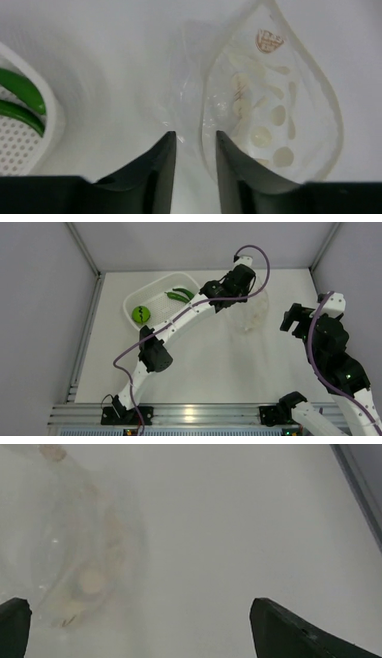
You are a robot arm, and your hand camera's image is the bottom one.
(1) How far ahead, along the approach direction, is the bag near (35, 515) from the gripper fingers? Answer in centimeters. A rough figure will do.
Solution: approximately 31 centimeters
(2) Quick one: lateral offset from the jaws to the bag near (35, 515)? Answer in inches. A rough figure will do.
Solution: left: 6 inches
